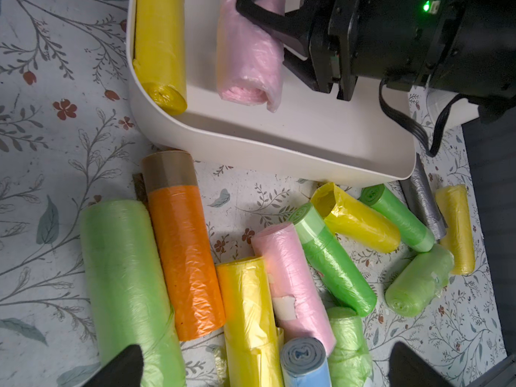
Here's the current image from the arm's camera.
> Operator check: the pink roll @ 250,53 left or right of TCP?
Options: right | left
left
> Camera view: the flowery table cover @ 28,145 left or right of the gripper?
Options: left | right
left
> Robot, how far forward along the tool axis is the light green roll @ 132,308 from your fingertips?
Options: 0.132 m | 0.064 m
0.064 m
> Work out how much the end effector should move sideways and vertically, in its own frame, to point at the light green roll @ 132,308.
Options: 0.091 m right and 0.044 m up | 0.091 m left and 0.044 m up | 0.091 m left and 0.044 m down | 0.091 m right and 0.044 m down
0.091 m left and 0.044 m down
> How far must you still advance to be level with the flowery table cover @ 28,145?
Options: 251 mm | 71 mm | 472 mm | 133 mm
133 mm
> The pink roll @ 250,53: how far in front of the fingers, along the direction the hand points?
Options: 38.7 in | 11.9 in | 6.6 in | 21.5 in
6.6 in
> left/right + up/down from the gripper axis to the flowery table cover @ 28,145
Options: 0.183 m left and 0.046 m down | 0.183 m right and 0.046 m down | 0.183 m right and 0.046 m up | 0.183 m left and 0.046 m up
0.183 m left and 0.046 m up
